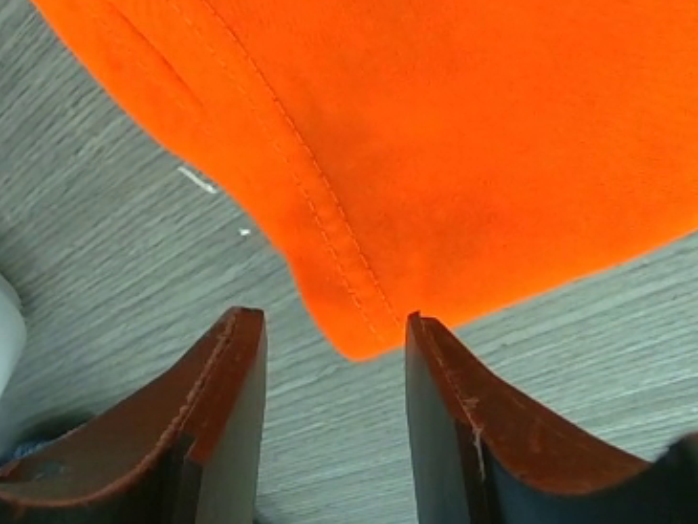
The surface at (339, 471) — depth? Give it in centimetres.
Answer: Roughly 24.2 cm.
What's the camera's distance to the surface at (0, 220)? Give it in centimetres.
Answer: The camera is 22.4 cm from the surface at (0, 220).
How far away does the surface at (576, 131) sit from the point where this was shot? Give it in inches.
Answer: Looks like 5.5 in.
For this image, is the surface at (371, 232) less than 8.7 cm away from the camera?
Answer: No
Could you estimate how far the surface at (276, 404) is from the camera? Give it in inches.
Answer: Roughly 9.2 in from the viewpoint.
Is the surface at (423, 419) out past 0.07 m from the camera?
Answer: Yes
